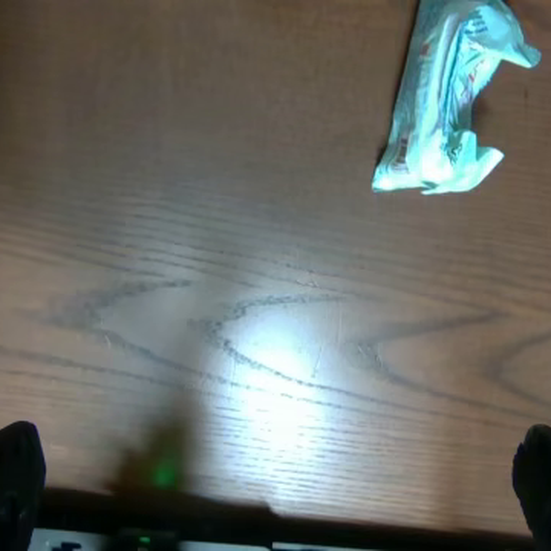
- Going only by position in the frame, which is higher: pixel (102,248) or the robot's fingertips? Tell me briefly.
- In the frame, pixel (102,248) appears higher than the robot's fingertips.
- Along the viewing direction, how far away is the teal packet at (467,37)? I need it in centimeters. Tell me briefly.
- Roughly 24.6 centimeters from the viewpoint.
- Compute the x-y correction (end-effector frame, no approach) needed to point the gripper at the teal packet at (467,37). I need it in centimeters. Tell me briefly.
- Move 9.5 centimeters to the right and 7.1 centimeters up.
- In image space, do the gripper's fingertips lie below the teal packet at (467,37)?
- Yes.
